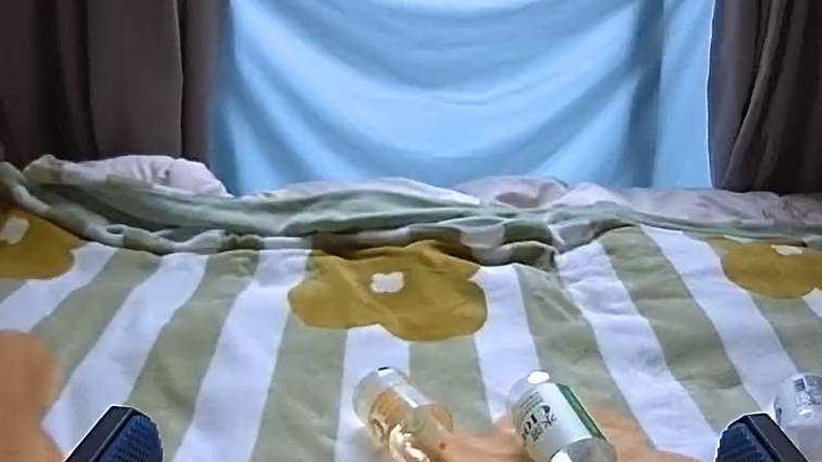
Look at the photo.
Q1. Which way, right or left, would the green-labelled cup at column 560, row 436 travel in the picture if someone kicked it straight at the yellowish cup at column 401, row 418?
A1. left

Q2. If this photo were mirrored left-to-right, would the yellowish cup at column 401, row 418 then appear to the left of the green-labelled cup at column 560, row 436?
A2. no

